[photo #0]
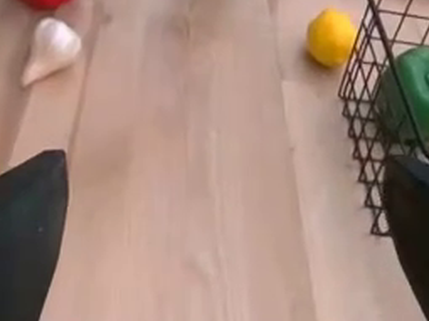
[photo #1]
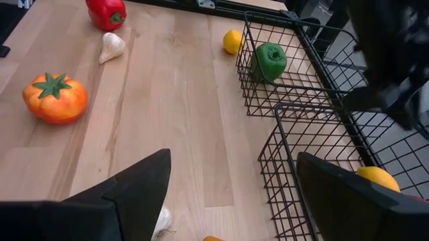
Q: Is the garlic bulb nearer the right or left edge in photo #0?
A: Left.
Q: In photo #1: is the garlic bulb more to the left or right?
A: Left.
